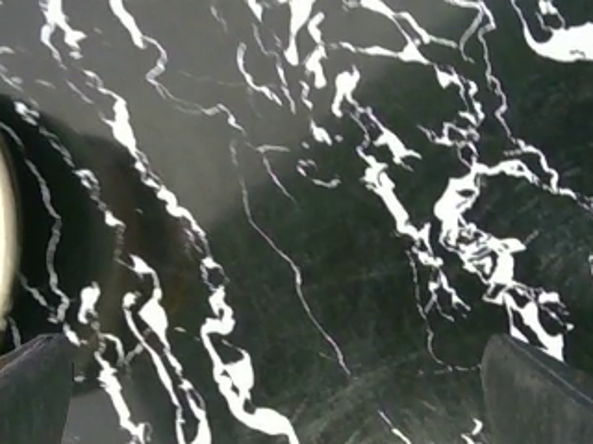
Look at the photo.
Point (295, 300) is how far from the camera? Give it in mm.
352 millimetres
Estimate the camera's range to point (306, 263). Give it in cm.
35.2 centimetres
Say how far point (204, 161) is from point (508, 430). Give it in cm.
27.3 centimetres
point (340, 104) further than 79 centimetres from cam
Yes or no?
no
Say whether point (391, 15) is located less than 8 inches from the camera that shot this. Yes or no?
no
